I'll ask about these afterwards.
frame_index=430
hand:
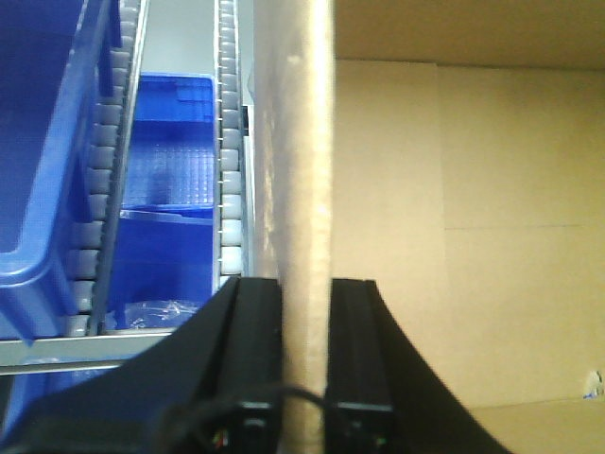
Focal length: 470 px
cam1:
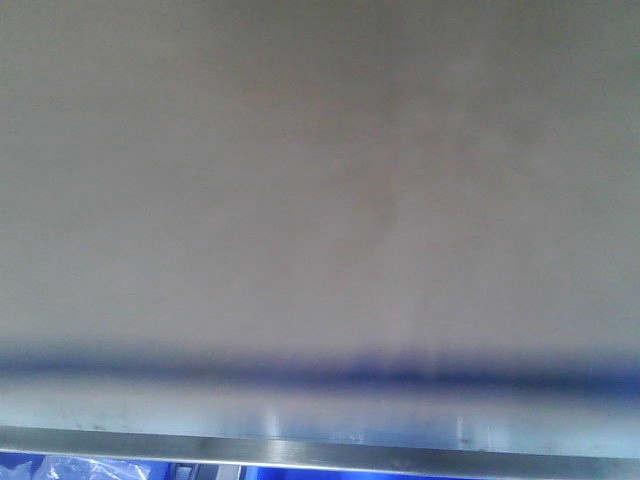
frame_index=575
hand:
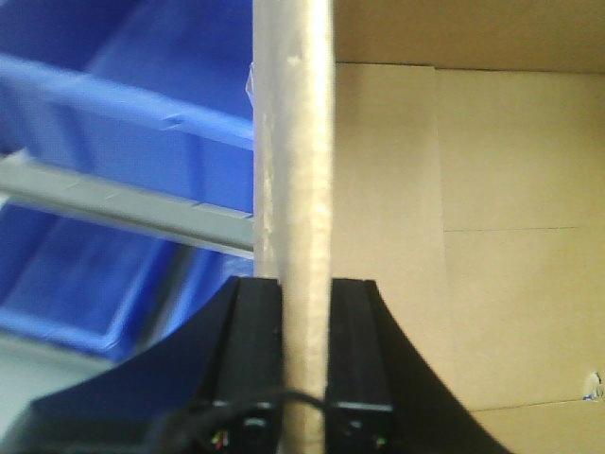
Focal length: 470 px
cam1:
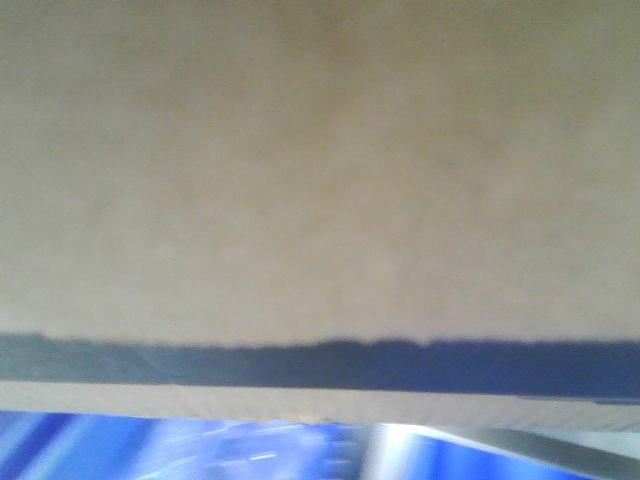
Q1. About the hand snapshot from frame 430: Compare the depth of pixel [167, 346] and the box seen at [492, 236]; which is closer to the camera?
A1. pixel [167, 346]

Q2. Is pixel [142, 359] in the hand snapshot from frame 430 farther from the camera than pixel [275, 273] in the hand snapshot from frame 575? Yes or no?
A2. no

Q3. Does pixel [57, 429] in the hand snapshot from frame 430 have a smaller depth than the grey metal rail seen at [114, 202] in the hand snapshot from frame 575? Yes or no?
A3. yes

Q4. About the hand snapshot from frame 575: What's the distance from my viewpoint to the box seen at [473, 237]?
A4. roughly 32.7 centimetres

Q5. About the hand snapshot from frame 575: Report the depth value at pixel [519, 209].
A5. roughly 33.5 centimetres

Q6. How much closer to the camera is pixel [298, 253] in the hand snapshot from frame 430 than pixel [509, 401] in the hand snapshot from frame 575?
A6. 21.5 centimetres

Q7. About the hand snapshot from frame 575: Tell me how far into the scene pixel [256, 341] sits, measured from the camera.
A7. roughly 8.7 centimetres

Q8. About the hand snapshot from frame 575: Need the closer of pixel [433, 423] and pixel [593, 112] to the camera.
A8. pixel [433, 423]

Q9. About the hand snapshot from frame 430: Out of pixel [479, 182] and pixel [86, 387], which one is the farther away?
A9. pixel [479, 182]

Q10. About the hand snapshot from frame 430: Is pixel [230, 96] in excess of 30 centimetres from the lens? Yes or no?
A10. yes

